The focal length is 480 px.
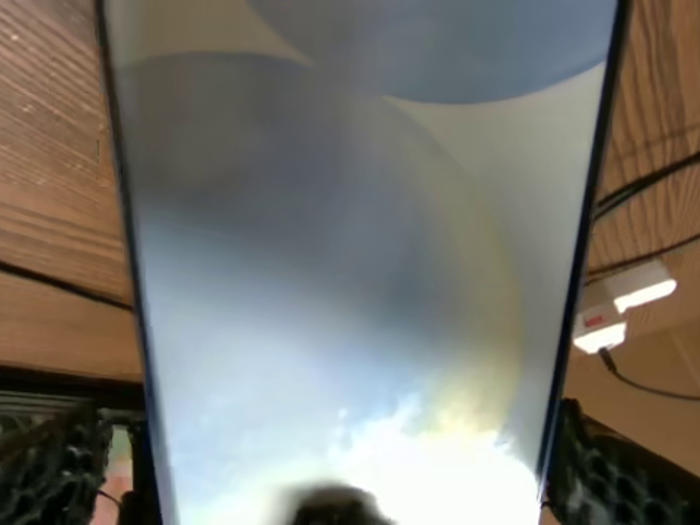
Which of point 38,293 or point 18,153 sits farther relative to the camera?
point 38,293

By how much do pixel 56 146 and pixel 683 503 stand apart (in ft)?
0.702

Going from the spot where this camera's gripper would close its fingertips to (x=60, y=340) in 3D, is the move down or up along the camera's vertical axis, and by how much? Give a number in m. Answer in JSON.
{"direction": "down", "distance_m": 0.023}

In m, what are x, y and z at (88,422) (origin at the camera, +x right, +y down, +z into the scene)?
(-0.049, 0.030, 0.086)

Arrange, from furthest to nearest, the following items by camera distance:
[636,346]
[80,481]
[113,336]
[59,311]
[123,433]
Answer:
[636,346], [123,433], [113,336], [59,311], [80,481]

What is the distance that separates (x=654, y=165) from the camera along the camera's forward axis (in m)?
0.301

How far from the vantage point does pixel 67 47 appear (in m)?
0.148

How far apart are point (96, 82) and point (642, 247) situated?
1.445 ft

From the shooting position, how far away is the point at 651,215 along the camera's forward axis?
0.369m

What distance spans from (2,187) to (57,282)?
89 millimetres

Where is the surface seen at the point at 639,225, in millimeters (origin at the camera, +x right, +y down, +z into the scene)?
(230, -30, 382)

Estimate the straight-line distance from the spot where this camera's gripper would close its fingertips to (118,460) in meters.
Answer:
0.433

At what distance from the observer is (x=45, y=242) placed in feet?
0.766

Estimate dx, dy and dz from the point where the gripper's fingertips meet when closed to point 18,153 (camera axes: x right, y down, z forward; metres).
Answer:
(-0.127, -0.077, 0.086)

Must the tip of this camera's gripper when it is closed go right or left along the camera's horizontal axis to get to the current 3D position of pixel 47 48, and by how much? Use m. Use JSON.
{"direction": "left", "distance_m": 0.093}

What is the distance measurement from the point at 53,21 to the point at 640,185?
0.338m

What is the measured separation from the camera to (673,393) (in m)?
0.769

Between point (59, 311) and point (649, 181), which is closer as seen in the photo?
point (59, 311)

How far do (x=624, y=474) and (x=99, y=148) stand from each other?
0.200 m

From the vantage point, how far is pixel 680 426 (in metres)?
0.751

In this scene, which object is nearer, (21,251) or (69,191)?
(69,191)

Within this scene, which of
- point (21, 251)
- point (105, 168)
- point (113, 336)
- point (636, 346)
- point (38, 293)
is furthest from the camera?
point (636, 346)

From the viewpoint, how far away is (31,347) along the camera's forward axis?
0.335 metres

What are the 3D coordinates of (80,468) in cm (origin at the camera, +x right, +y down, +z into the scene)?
(-4.9, 3.8, 8.4)

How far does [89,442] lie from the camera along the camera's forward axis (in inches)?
3.41

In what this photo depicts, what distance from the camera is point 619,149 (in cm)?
27.4

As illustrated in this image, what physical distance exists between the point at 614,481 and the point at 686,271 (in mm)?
556
